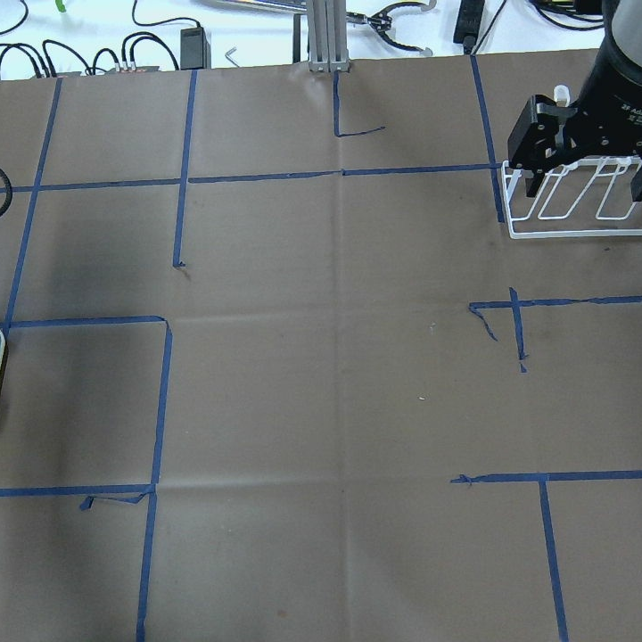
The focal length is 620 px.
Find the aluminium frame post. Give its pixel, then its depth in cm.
(327, 50), 102.9 cm
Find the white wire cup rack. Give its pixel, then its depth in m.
(588, 198), 0.935 m
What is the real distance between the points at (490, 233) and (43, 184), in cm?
70.9
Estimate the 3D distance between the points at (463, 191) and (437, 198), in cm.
4.1
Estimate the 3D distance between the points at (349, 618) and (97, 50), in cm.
109.8
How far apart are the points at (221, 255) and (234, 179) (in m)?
0.14
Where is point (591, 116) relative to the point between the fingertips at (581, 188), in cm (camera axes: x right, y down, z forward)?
-3.9, -2.8, -11.3
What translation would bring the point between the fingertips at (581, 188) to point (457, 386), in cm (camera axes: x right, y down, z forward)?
-5.4, 20.6, 27.1
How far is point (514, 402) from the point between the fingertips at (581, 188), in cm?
34.6
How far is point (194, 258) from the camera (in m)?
0.94
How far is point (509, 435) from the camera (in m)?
0.80
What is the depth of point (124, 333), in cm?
89.4
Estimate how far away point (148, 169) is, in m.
1.00
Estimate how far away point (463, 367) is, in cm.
83.9
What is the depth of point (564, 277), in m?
0.89
